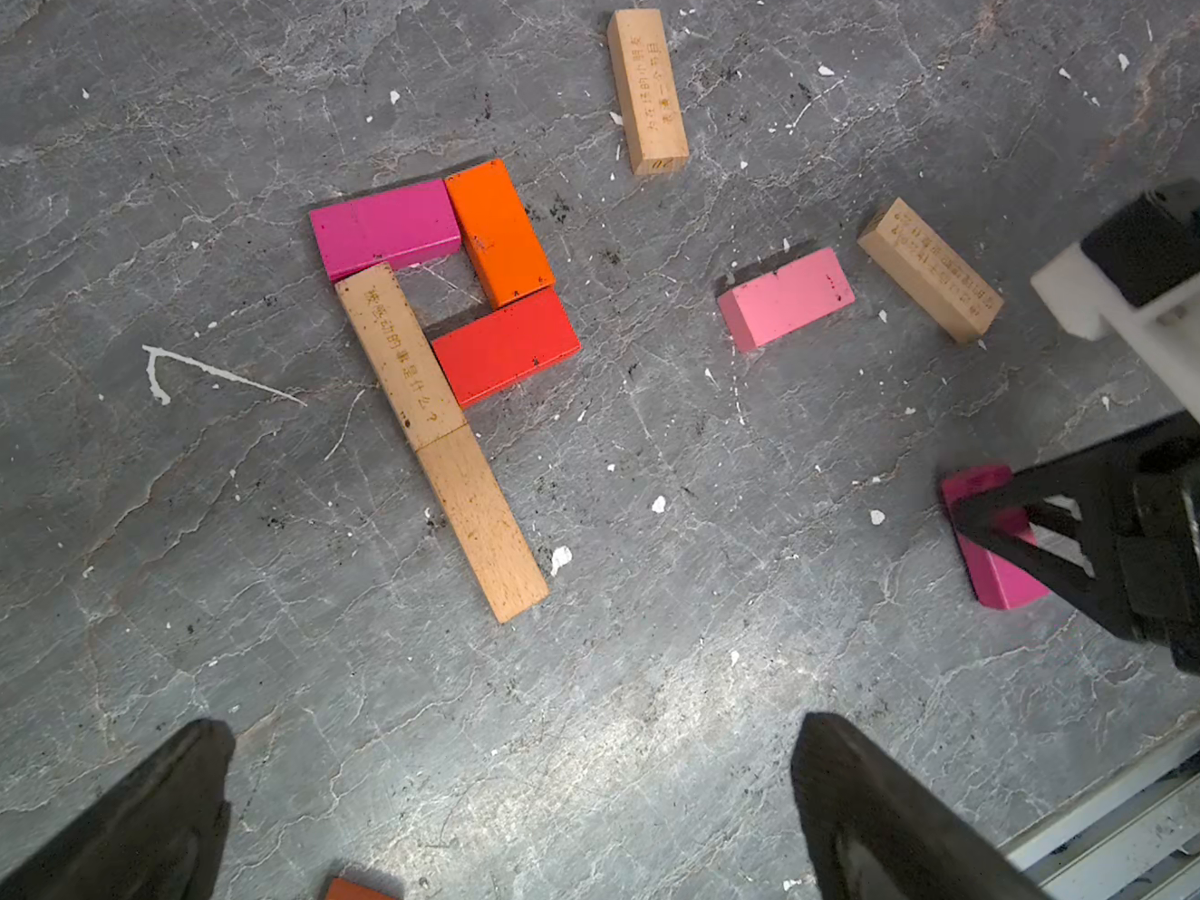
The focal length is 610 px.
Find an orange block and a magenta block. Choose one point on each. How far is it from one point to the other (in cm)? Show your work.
Orange block: pixel (508, 259), depth ≈ 26.9 cm
Magenta block: pixel (400, 226), depth ≈ 26.3 cm
Offset across the image ≈ 4.8 cm
Depth offset = 26.9 - 26.3 = 0.6 cm
Total distance = √(offset across the image² + depth offset²) = √(4.8² + 0.6²) = 4.8 cm
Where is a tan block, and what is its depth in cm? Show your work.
Pixel: (635, 29)
Edges: (632, 9), (663, 172)
Size in the image = √((663 - 632)² + (172 - 9)²) = 166 px
Physical size ≈ 7.9 cm
Depth = focal length × physical size / size in the image = 610 × 7.9 / 166 = 29.0 cm
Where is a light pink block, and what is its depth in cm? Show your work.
Pixel: (780, 301)
Edges: (729, 326), (842, 272)
Size in the image = √((842 - 729)² + (326 - 272)²) = 125 px
Physical size ≈ 6.3 cm
Depth = focal length × physical size / size in the image = 610 × 6.3 / 125 = 30.7 cm
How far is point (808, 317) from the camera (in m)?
0.289
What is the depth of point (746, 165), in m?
0.315
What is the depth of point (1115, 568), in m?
0.220
